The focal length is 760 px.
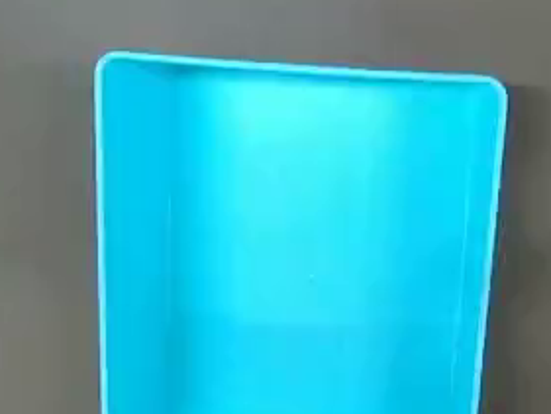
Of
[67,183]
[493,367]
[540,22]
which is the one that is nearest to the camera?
[540,22]

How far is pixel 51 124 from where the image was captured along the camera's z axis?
1.933 ft

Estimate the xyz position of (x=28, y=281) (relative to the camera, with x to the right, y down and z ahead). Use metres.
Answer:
(-0.183, 0.057, 0.617)

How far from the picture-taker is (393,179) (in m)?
0.548

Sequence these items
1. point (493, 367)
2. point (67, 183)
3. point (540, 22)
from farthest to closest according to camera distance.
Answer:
point (67, 183) > point (493, 367) > point (540, 22)

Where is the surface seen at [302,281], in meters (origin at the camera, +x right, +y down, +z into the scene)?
(0.022, 0.056, 0.575)

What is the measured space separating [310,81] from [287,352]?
205mm

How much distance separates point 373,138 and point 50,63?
0.777ft

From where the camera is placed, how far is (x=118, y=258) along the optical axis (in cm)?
51.0

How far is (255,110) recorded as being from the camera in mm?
558

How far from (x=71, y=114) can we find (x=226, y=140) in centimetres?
11.4

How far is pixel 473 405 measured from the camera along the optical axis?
1.538 feet

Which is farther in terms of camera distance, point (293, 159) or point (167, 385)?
point (167, 385)

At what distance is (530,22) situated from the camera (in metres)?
0.508

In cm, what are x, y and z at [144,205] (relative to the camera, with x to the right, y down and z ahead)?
(-8.6, -0.1, 54.0)

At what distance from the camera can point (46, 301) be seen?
0.617 metres

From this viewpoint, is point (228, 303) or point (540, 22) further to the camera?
point (228, 303)

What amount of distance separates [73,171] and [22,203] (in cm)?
4.7

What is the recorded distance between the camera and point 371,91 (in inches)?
21.22

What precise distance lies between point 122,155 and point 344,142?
15.2 centimetres

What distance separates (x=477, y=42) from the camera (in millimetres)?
517

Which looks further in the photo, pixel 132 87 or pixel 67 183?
pixel 67 183

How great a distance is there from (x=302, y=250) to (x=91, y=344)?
182 millimetres
